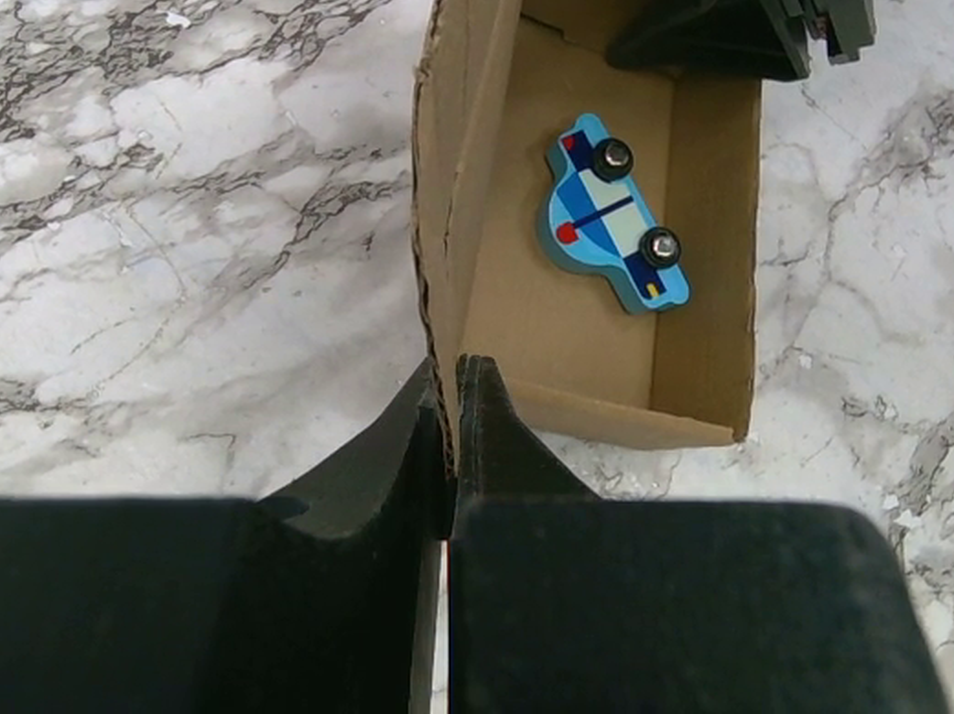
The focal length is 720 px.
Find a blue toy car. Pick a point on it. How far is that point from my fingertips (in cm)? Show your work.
Where the fingertips would meet: at (455, 373), depth ≈ 14.9 cm
Blue toy car: at (599, 227), depth ≈ 27.4 cm
Forward = object depth - fingertip depth = 27.4 - 14.9 = 12.5 cm
Right of the fingertips ≈ 4.9 cm
Down from the fingertips ≈ -4.0 cm
Distance = sqrt(forward^2 + right^2 + down^2) = sqrt(12.5^2 + 4.9^2 + (-4.0)^2) = 14.0 cm
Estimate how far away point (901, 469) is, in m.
0.306
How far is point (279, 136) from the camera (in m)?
0.270
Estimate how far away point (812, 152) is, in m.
0.341
